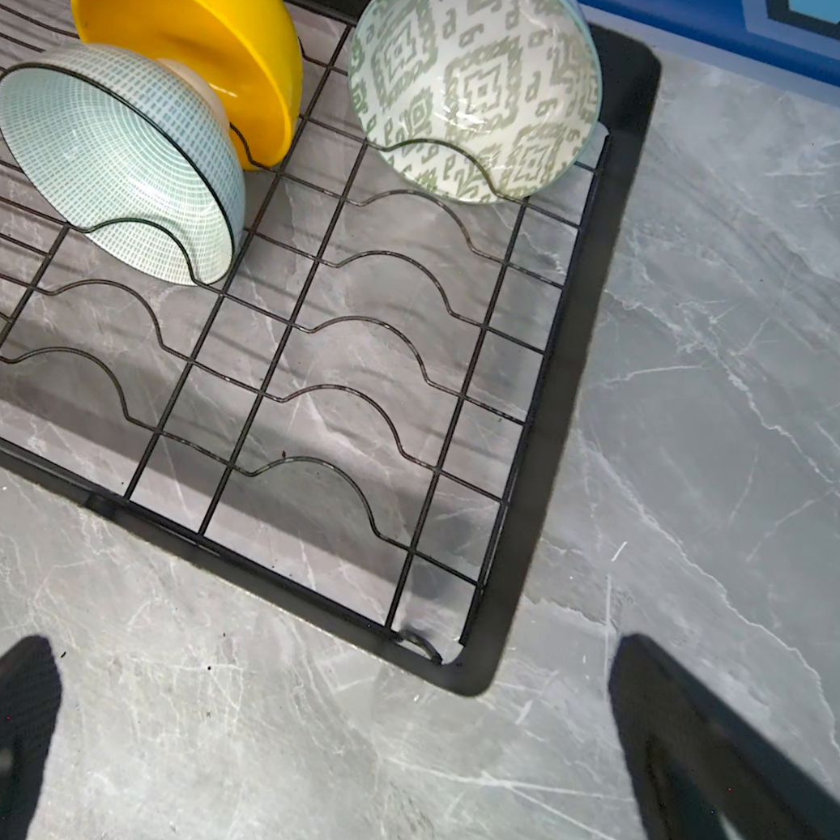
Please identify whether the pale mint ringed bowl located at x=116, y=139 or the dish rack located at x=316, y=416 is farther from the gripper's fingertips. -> pale mint ringed bowl
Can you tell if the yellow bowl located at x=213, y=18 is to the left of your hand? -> yes
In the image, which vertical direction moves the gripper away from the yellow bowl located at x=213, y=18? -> down
